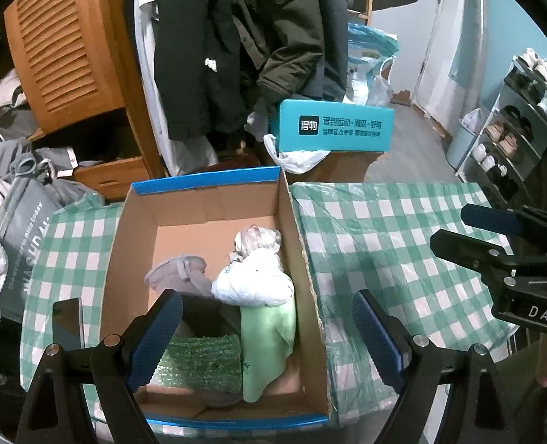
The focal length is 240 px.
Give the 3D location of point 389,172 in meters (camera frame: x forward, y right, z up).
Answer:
(1.066, 0.584, 0.247)

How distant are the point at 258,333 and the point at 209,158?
746mm

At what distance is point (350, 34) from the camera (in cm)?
45.6

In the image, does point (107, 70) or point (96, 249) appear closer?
point (96, 249)

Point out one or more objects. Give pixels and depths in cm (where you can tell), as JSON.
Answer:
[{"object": "light green cloth", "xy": [267, 340], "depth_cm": 25.3}, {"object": "green checked tablecloth", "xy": [383, 244], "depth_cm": 39.6}, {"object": "grey cloth", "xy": [179, 275], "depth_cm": 27.4}, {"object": "dark phone", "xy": [69, 325]}, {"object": "blue-edged cardboard box", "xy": [206, 206], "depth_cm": 36.1}, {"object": "teal box", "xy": [333, 127], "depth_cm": 56.6}]

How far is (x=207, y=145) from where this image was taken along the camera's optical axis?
2.731ft

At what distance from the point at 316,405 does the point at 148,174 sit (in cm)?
85.1

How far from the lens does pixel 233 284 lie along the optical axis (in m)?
0.255

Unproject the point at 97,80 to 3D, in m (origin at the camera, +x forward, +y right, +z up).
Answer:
(0.441, -0.495, 0.409)

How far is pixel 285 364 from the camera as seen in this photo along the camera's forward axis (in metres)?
0.256

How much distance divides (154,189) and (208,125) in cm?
33.3

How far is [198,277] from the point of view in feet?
0.964

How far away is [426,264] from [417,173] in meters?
0.926

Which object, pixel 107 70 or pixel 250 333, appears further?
pixel 107 70

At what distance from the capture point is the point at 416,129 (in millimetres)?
1385

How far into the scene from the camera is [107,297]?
0.691 ft

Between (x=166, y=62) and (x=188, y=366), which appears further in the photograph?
(x=166, y=62)

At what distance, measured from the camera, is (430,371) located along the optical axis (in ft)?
0.171
